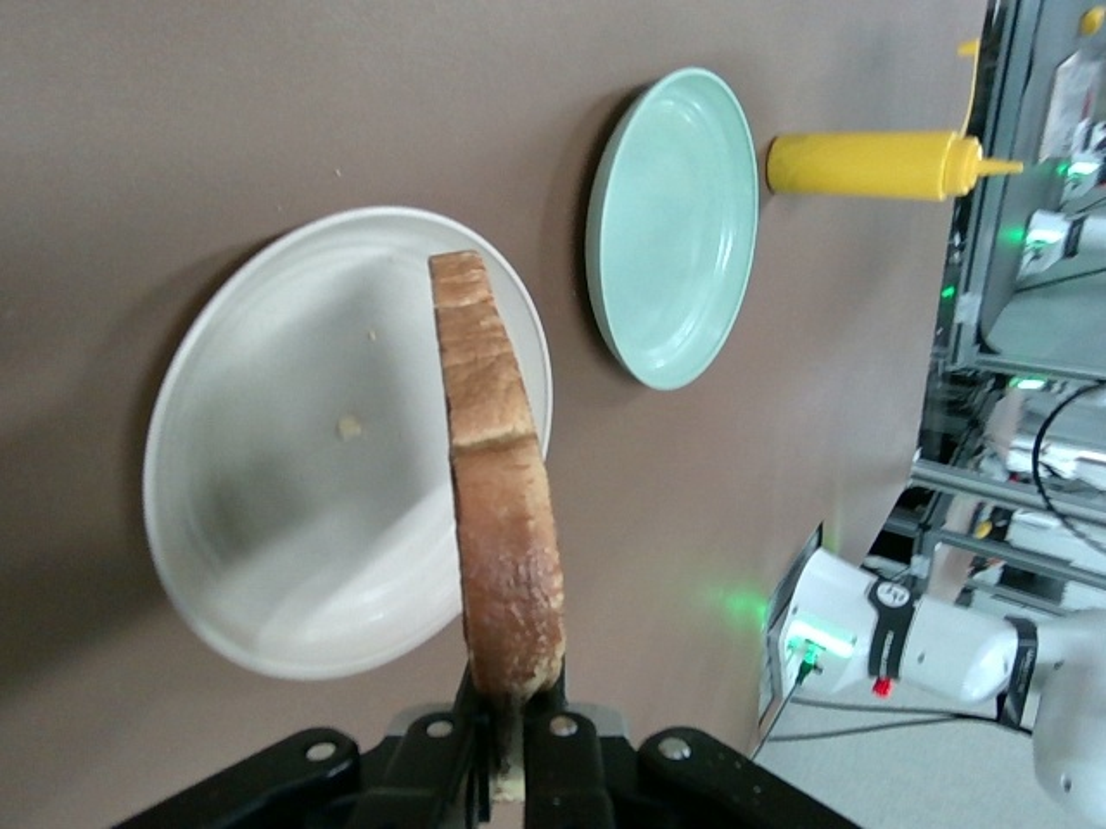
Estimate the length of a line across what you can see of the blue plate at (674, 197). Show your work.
True span ≈ 19.6 cm
Opposite edges: (656, 387), (685, 69)
Span in pixels = √((685 − 656)² + (387 − 69)²) = 319 px
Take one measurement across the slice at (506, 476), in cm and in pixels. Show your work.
True span ≈ 1.6 cm
Opposite edges: (454, 482), (545, 473)
Span in pixels = √((545 − 454)² + (482 − 473)²) = 91 px
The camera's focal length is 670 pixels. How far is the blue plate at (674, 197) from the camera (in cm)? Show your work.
Distance from the camera = focal length × true span / span in pixels = 670 × 19.6 / 319 = 41.2 cm
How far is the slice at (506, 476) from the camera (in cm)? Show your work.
Distance from the camera = focal length × true span / span in pixels = 670 × 1.6 / 91 = 11.8 cm
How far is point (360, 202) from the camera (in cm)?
27.8
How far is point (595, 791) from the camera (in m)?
0.093
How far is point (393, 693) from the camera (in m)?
0.354
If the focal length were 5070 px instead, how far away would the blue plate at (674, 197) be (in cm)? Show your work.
Distance from the camera = focal length × true span / span in pixels = 5070 × 19.6 / 319 = 311.5 cm
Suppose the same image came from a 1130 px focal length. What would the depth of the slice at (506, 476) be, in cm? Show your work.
Distance from the camera = focal length × true span / span in pixels = 1130 × 1.6 / 91 = 19.9 cm
